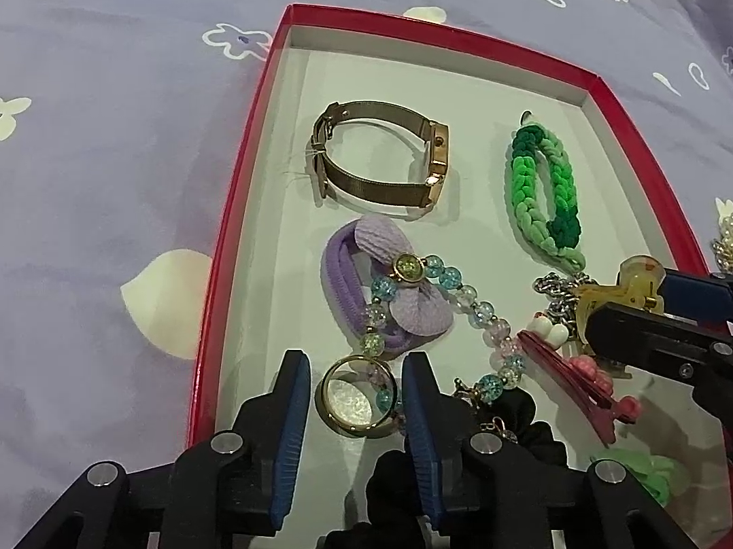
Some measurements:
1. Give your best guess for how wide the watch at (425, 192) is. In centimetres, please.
5.7 cm
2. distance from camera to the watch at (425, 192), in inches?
6.4 in
